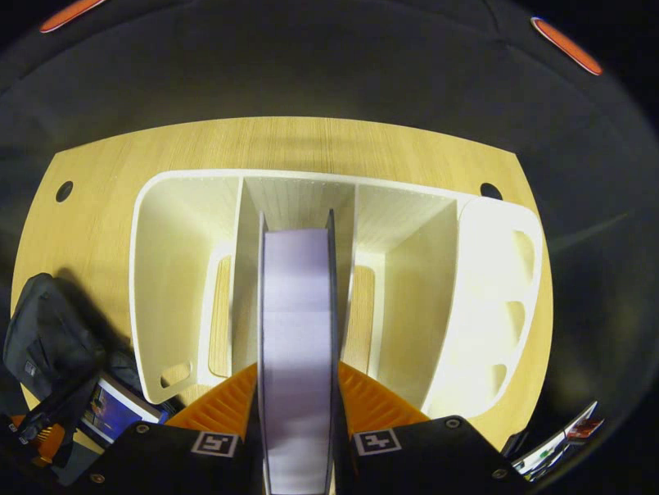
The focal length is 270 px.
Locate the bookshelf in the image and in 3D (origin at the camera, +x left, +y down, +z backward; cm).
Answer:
(173,270), at (15.7, 2.5, -23.3)

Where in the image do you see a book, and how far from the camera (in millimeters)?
(296, 327), 111 millimeters

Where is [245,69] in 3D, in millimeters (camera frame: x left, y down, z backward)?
(92, -258, -247)

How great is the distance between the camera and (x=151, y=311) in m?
0.189

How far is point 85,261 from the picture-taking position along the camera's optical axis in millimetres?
303

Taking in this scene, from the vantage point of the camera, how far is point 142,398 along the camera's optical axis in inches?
9.37

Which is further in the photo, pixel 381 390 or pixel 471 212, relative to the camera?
pixel 471 212

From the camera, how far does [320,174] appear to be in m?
0.180

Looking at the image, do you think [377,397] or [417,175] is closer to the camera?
[377,397]

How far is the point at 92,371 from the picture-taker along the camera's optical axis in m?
0.191

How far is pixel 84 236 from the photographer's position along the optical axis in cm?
31.5

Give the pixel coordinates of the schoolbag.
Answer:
[47, 343]

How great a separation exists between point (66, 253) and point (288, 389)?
0.508 m

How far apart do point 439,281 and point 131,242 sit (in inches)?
9.89

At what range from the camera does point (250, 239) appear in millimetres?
205

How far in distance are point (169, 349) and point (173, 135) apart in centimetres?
41.0

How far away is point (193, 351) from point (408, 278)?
0.280 meters

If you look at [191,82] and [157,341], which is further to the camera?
[191,82]

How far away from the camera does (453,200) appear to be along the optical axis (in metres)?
0.190

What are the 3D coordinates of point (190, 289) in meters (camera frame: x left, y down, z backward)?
(0.165, 0.057, -0.279)
